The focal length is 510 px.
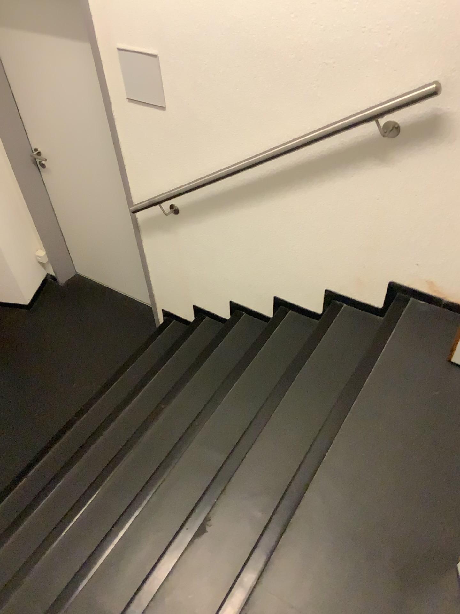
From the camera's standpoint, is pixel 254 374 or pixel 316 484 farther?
pixel 254 374

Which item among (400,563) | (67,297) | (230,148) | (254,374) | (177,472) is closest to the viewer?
(400,563)

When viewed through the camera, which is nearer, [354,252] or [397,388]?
[397,388]

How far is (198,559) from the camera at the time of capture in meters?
1.58

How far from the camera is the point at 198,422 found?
2.15 meters

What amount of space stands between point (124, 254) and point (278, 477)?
6.51 feet

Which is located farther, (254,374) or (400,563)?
(254,374)

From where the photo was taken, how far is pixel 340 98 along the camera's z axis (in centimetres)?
171

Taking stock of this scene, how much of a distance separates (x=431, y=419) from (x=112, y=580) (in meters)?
1.18

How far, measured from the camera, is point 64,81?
2.61 meters

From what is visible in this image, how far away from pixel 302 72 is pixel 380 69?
0.27m

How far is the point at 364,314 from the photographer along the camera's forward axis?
7.40ft

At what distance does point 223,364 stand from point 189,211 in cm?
77

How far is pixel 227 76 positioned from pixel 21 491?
2050 mm

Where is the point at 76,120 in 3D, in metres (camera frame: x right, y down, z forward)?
(-0.82, -0.97, 2.74)

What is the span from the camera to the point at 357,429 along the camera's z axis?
167cm

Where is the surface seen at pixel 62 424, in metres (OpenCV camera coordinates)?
(-0.94, 0.70, 2.87)

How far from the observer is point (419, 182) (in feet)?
5.73

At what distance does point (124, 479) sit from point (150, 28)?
1.81m

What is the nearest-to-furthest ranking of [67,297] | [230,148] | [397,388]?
[397,388] → [230,148] → [67,297]

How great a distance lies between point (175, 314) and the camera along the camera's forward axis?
3.20 m

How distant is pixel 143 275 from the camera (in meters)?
3.13

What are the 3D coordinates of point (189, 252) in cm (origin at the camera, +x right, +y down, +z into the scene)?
(-21, -26, 272)
